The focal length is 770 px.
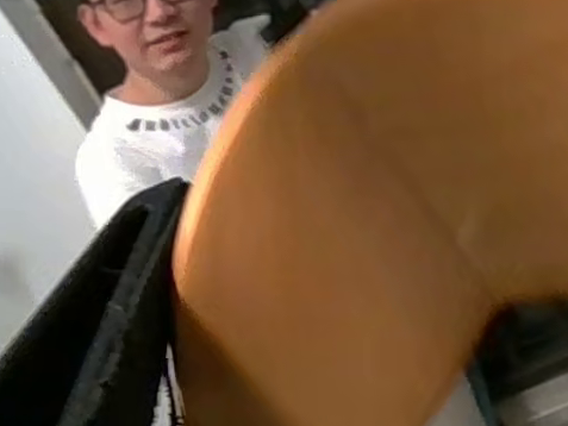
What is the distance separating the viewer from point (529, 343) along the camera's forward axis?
1.646 metres

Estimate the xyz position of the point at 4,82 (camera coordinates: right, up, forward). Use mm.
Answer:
(-500, 234, 1469)

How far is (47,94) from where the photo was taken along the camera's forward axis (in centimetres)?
146.5

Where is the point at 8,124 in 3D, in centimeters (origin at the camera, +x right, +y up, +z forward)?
(-50.1, 16.2, 149.5)

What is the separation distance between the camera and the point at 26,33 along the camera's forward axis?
4.756 ft

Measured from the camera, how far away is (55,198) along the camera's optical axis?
1.535 meters

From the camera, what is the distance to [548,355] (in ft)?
5.376

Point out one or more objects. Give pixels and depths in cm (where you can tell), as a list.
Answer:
- person [174,104]: 123.0 cm
- hanger [566,152]

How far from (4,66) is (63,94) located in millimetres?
113

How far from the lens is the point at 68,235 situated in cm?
155.6

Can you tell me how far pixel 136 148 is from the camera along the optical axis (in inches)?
46.45

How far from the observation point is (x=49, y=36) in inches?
58.21
